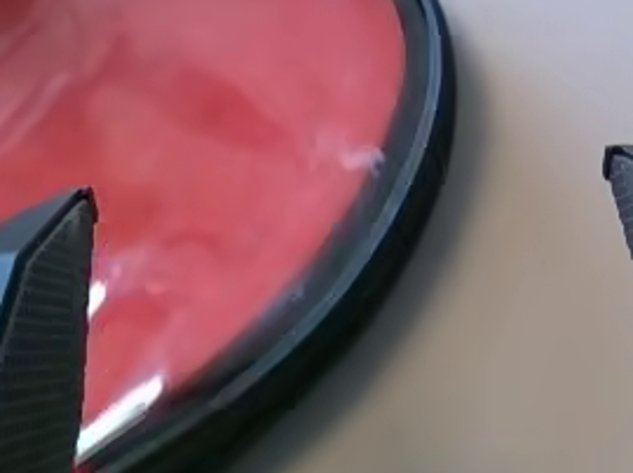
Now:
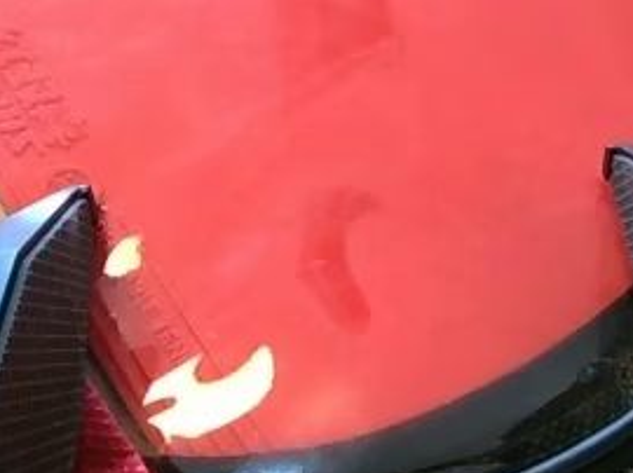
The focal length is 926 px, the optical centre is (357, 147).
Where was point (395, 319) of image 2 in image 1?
[185, 306]
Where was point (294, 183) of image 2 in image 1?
[109, 253]
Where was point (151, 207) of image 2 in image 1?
hidden
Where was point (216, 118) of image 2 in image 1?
hidden
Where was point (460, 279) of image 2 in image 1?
[219, 269]
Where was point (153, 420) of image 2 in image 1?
hidden
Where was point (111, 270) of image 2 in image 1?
hidden
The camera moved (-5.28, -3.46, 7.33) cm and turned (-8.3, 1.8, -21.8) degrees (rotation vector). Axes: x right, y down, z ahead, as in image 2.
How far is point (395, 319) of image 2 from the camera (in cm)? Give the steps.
Match in image 1: (185, 306)
Lens distortion: small
Corrected for the turn = (185, 306) rotated by (8.3, -1.8, 21.8) degrees = (135, 94)
Parallax in x = 135 - 395 = -260 px
Pixels from centre = 135 - 357 = -222 px
Depth = (focal length · move right - pixels from centre · move ahead) / parallax = (926 · (-5.28) - (-222) · 7.33) / (-260) = (-4889.28 - (-1627.26)) / (-260) = -3262.02 / (-260) = 12.5 cm
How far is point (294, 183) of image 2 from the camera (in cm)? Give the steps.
Match in image 1: (109, 253)
Lens distortion: small
Corrected for the turn = (109, 253) rotated by (8.3, -1.8, 21.8) degrees = (81, 16)
Parallax in x = 81 - 294 = -213 px
Pixels from centre = 81 - 357 = -276 px
Depth = (focal length · move right - pixels from centre · move ahead) / parallax = (926 · (-5.28) - (-276) · 7.33) / (-213) = (-4889.28 - (-2023.08)) / (-213) = -2866.2 / (-213) = 13.5 cm
